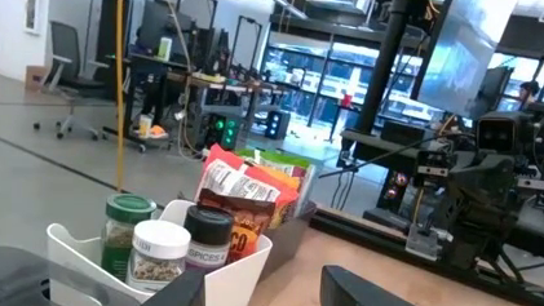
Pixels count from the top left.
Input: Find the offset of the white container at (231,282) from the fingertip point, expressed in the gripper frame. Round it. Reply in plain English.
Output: Measured from the fingertips in the gripper frame, the white container at (231,282) lies 0.00 meters left, 0.14 meters down and 0.24 meters forward.
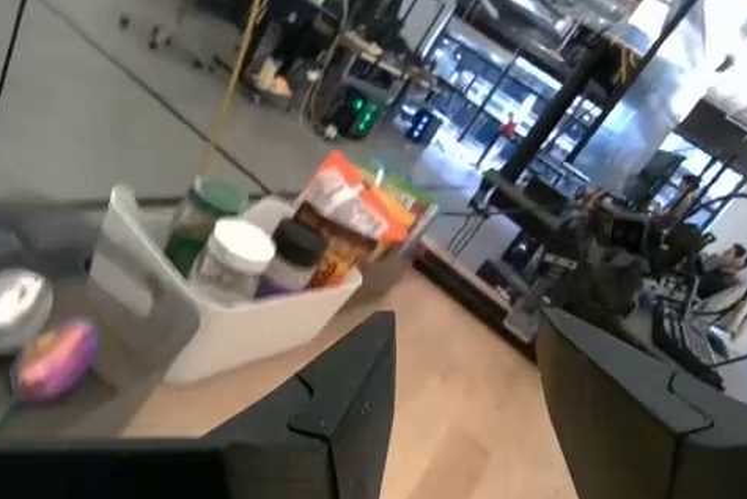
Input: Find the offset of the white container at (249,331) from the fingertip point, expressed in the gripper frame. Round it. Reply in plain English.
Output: Measured from the fingertips in the gripper frame, the white container at (249,331) lies 0.13 meters left, 0.14 meters down and 0.23 meters forward.
